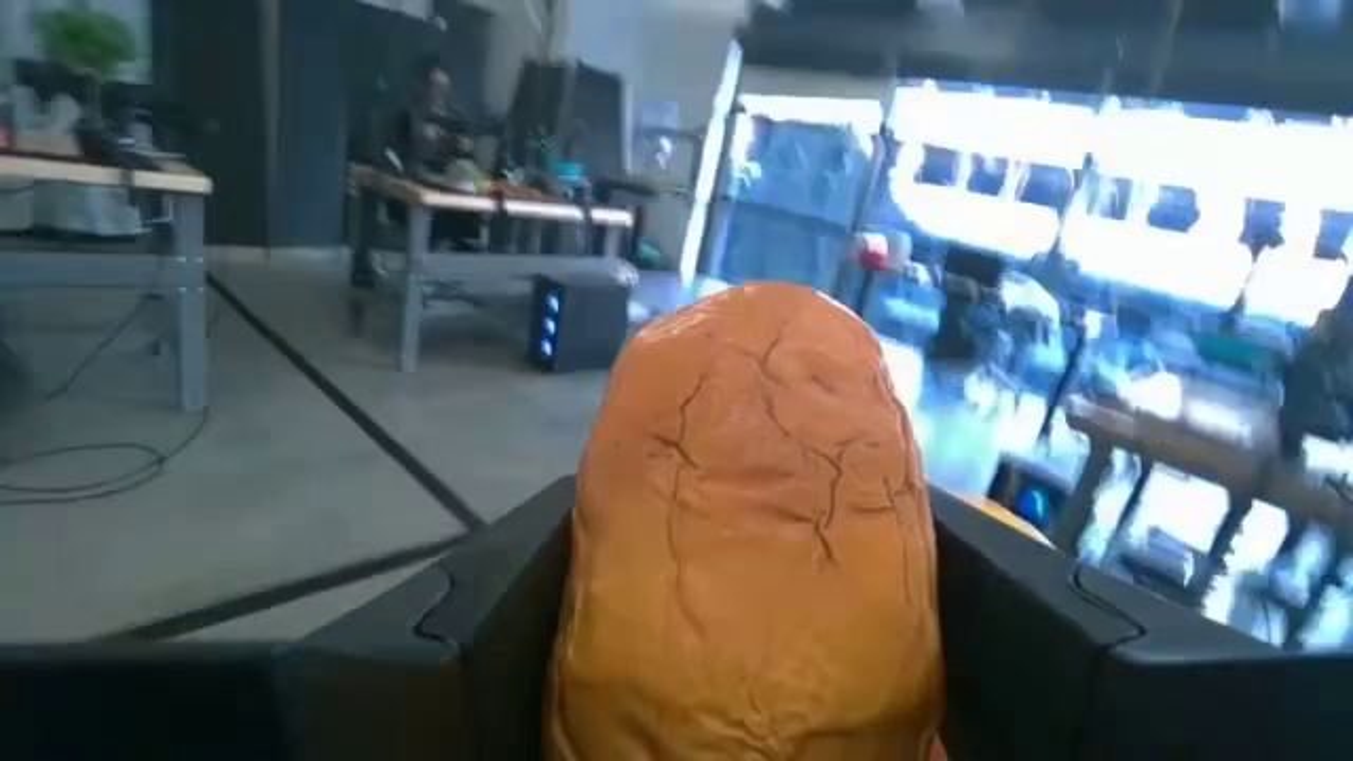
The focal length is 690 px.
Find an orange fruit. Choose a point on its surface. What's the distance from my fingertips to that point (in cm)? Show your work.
Where the fingertips would meet: pixel (744, 507), depth ≈ 11.0 cm
Orange fruit: pixel (745, 527), depth ≈ 7.5 cm
Forward = object depth - fingertip depth = 7.5 - 11.0 = -3.5 cm
Right of the fingertips ≈ -0.3 cm
Down from the fingertips ≈ -0.4 cm
Total distance = √(forward² + right² + down²) = √((-3.5)² + (-0.3)² + (-0.4)²) = 3.5 cm
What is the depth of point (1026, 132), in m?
3.367
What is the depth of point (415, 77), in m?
3.816
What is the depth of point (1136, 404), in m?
1.621
